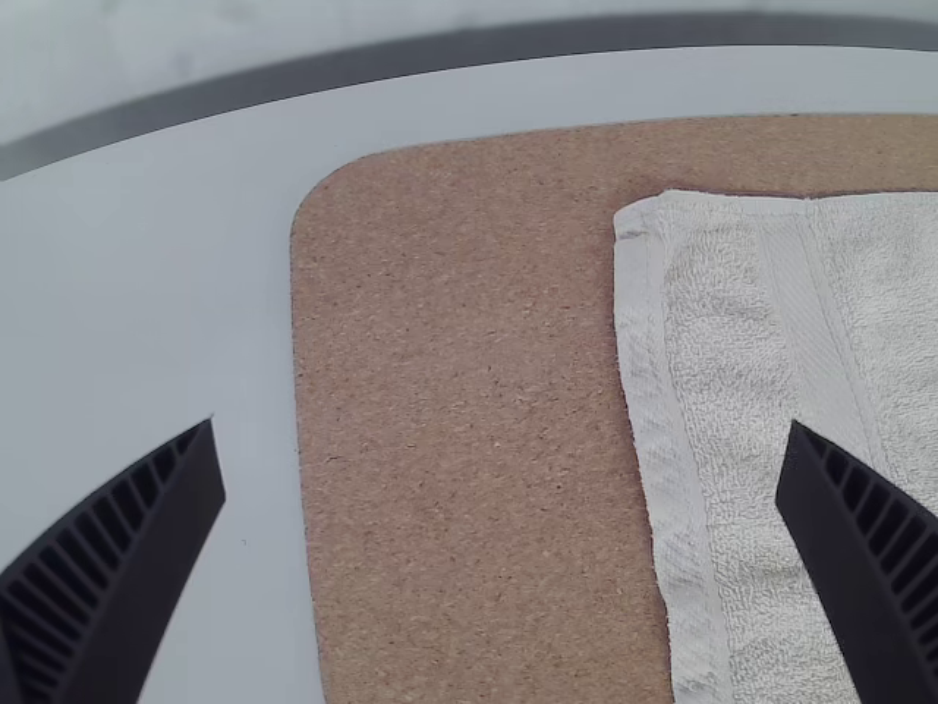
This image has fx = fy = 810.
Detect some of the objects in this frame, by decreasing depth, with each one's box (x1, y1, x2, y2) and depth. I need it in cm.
- white towel: [616, 192, 938, 704]; 27.9 cm
- brown cork mat: [292, 116, 938, 704]; 25.1 cm

